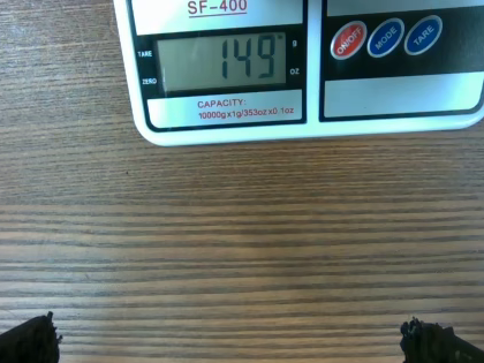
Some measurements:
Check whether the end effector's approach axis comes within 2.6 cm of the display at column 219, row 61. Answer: No.
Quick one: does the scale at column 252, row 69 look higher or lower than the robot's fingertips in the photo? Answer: Higher.
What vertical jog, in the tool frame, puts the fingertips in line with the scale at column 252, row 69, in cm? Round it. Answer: 6 cm up.
